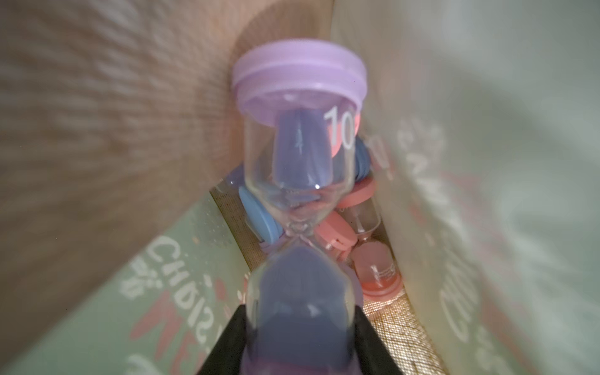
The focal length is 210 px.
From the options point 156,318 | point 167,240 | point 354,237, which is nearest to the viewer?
point 156,318

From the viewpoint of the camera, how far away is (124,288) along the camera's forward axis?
0.283ft

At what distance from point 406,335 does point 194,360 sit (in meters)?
0.169

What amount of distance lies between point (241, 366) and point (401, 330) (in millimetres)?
174

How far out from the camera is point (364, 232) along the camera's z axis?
0.660 ft

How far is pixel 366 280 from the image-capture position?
0.649 ft

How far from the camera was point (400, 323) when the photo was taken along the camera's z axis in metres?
0.188

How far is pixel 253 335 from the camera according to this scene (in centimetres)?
6.6

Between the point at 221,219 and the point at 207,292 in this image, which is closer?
the point at 207,292

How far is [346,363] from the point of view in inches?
2.57

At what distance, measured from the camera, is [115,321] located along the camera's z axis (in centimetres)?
7.7

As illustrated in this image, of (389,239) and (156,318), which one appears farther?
(389,239)

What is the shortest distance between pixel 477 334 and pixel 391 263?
0.090m

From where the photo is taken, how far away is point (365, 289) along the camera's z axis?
0.646 feet

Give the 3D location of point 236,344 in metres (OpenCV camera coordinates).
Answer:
(-0.022, 0.051, 0.071)

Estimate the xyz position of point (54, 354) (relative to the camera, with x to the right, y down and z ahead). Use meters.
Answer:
(-0.073, 0.046, 0.060)

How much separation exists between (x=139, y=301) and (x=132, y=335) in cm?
1.3
